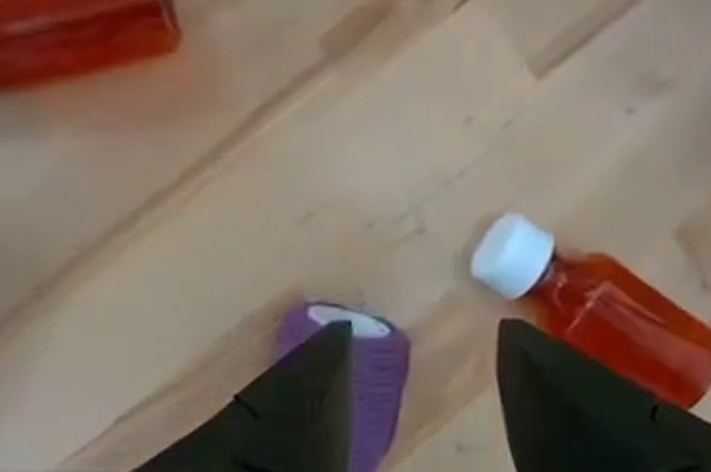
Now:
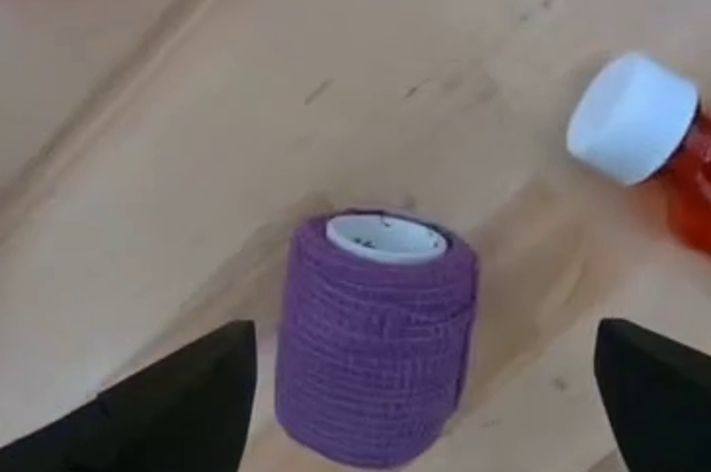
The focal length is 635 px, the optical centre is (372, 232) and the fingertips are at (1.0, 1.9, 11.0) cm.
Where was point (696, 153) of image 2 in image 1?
[553, 280]
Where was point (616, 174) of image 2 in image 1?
[503, 292]
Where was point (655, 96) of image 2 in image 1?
[527, 242]
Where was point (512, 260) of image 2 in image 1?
[432, 348]
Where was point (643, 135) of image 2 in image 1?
[520, 267]
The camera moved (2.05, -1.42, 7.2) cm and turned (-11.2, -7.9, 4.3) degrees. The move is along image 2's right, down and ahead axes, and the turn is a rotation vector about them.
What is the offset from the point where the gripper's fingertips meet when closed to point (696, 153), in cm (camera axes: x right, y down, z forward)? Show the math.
In image 1: (553, 280)
Lens distortion: small
With the camera's turn undone = (553, 280) rotated by (11.2, 7.9, -4.3) degrees = (652, 137)
Disparity in x = 652 − 696 = -44 px
Pixels from centre = 652 − 372 = 280 px
Depth = (focal length × move right − pixels from centre × move ahead) ÷ disparity = (635 × 2.05 − 280 × 7.2) ÷ (-44) = (1301.75 − 2016) ÷ (-44) = -714.25 ÷ (-44) = 16.2 cm
Right of the camera = (x − centre x) × depth ÷ focal length = (696 − 372) × 16.2 ÷ 635 = 8.3 cm
Down from the camera = (y − centre y) × depth ÷ focal length = (153 − 232) × 16.2 ÷ 635 = -2.0 cm
Offset = (right, down, depth) − fingertips = (8.3, -2.0, 16.2) − (1.0, 1.9, 11.0) = (7.3, -3.9, 5.2) cm
Is that point where the fingertips would close? no
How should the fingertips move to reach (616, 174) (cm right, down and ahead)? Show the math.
In image 1: (503, 292)
Lens distortion: small, but the point shifts too little to triangulate reliably
Depth by eye ≈ 16.5 cm
Right of the camera = (x − centre x) × depth ÷ focal length = (616 − 372) × 16.5 ÷ 635 = 6.3 cm
Down from the camera = (y − centre y) × depth ÷ focal length = (174 − 232) × 16.5 ÷ 635 = -1.5 cm
Offset = (right, down, depth) − fingertips = (6.3, -1.5, 16.5) − (1.0, 1.9, 11.0) = (5.3, -3.4, 5.5) cm
Is that point where the fingertips would close? no
